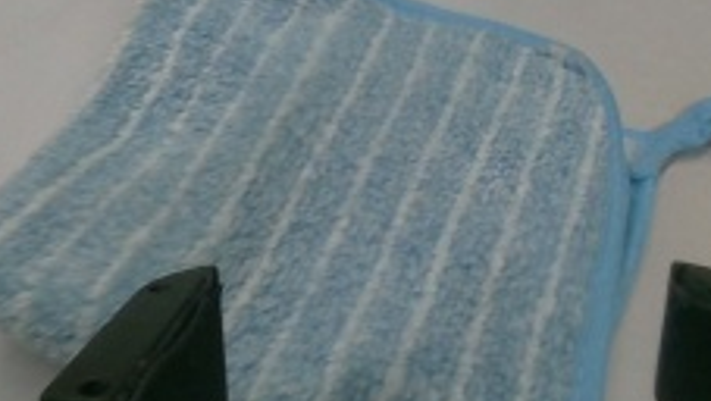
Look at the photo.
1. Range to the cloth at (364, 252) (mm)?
165
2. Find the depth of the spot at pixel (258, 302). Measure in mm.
156
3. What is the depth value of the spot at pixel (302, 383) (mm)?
145
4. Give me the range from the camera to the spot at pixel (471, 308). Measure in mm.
155
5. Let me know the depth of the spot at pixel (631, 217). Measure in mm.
192
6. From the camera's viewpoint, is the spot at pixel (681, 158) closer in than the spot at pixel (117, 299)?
no
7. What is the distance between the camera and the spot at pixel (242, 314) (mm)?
154
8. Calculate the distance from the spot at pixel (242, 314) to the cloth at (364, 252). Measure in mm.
33
